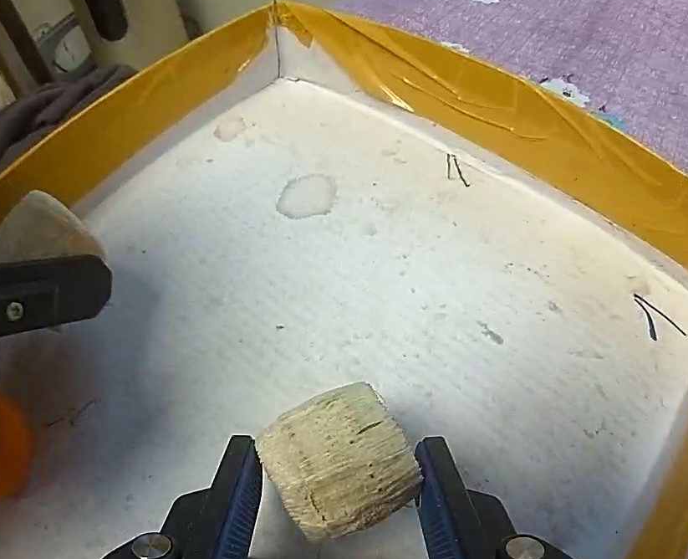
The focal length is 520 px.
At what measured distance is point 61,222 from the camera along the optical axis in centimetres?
13.2

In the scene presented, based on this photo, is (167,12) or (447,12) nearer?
(447,12)

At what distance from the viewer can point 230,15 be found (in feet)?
5.545

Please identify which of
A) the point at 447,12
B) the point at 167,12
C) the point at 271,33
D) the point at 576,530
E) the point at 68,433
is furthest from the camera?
the point at 167,12

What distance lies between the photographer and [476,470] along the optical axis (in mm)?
131

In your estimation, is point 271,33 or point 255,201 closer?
point 255,201

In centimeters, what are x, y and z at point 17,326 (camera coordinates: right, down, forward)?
(-8.0, 1.0, 10.8)

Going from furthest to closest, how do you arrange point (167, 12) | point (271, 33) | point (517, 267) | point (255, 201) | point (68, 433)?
1. point (167, 12)
2. point (271, 33)
3. point (255, 201)
4. point (517, 267)
5. point (68, 433)

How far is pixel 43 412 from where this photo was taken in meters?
0.146

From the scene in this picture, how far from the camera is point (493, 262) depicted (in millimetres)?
170

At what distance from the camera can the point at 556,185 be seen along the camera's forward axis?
17.9 centimetres

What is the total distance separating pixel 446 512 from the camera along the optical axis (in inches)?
3.29

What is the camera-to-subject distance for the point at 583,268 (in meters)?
0.167

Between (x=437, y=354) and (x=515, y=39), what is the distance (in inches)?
8.42

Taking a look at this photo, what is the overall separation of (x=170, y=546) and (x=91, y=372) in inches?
3.95

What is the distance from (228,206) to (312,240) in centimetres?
3.8

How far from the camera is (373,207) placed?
0.611ft

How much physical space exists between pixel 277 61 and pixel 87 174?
0.339 feet

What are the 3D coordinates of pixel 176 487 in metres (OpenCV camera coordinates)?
(-0.047, 0.058, 0.132)

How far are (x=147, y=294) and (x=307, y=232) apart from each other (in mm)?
60

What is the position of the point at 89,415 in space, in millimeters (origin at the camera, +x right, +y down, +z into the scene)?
(-81, 42, 145)

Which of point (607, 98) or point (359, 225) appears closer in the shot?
point (359, 225)

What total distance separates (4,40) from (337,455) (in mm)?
1869
